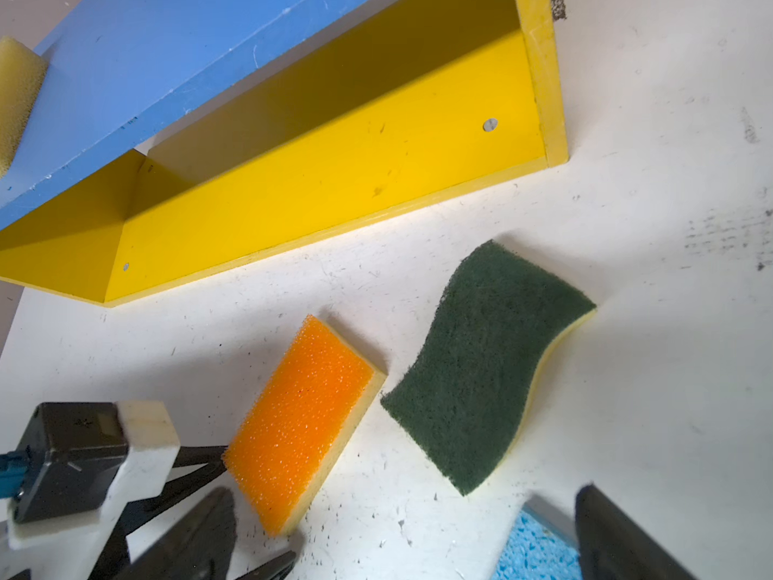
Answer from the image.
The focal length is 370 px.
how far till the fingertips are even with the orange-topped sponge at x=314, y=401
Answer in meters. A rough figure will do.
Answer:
0.12 meters.
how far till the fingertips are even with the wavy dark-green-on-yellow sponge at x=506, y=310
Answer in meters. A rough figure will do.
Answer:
0.11 meters.
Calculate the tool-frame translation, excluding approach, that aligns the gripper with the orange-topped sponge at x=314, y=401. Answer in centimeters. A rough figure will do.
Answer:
Left: 6 centimeters and down: 8 centimeters.
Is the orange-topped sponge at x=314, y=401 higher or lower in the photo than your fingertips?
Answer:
Higher.
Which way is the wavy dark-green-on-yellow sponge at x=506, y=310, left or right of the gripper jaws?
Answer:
Right.
